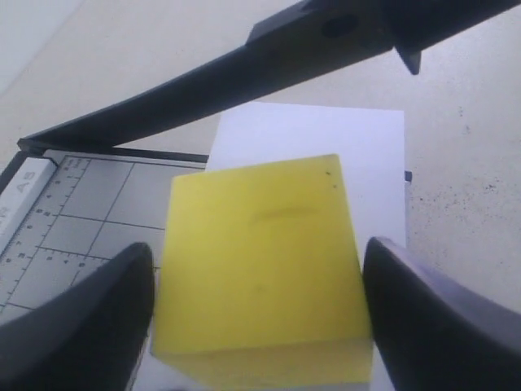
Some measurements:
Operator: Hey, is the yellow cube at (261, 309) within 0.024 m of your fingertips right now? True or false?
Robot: True
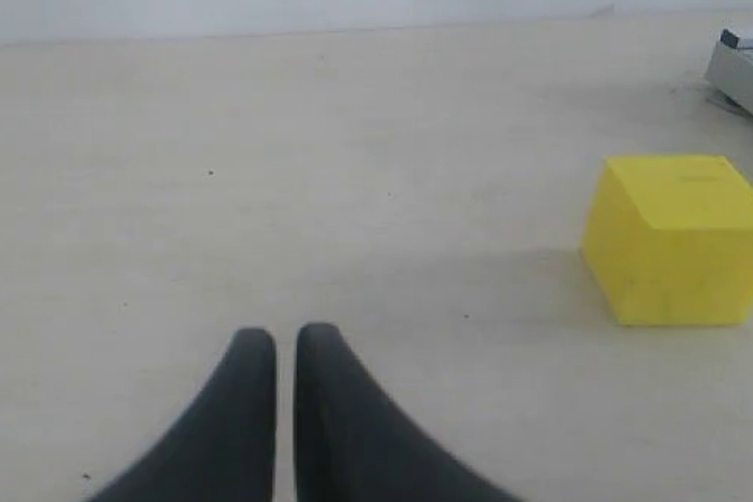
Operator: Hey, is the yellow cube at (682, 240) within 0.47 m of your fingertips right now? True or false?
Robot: True
